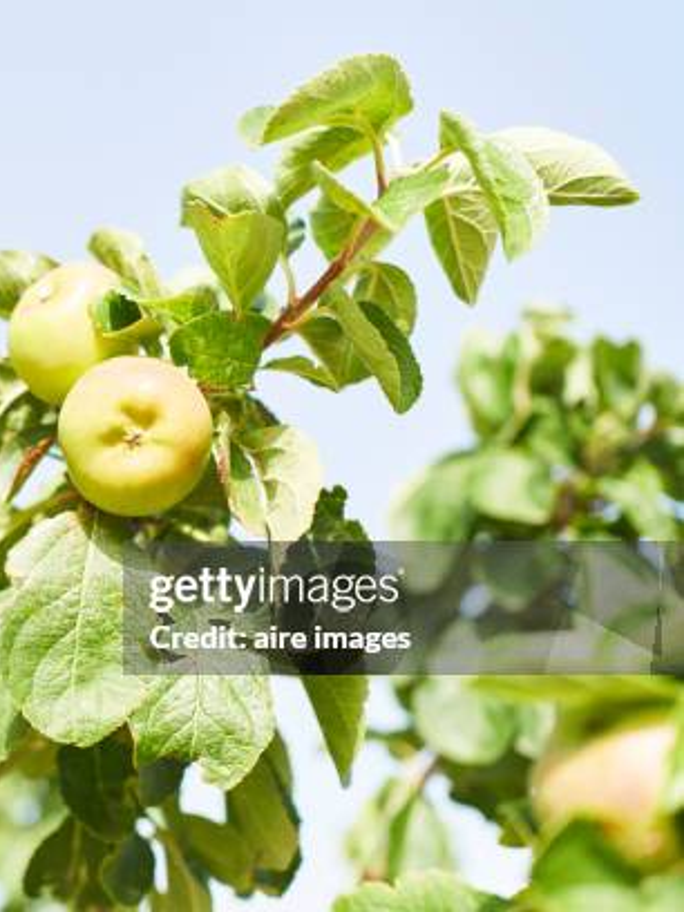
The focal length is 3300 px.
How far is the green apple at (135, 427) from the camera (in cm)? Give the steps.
Opposite edges: (135, 355), (135, 518)
True size ≈ 4.9 cm
Size in pixels = 518 − 355 = 163 px
Distance = focal length × true size ÷ size in pixels = 3300 × 4.9 ÷ 163 = 99.2 cm
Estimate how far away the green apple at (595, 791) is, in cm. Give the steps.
Opposite edges: (644, 717), (644, 867)
True size ≈ 3.5 cm
Size in pixels = 867 − 717 = 150 px
Distance = focal length × true size ÷ size in pixels = 3300 × 3.5 ÷ 150 = 77.0 cm
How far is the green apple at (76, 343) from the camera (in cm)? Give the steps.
Opposite edges: (10, 365), (119, 283)
True size ≈ 4.2 cm
Size in pixels = √((119 − 10)² + (365 − 283)²) = 136 px
Distance = focal length × true size ÷ size in pixels = 3300 × 4.2 ÷ 136 = 101.9 cm
